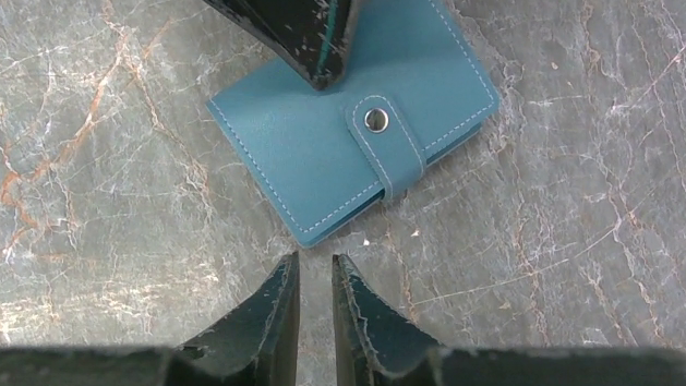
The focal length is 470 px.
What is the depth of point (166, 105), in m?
0.210
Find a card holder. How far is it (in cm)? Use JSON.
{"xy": [337, 146], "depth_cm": 18.9}
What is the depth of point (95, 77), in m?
0.206
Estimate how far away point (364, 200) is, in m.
0.192
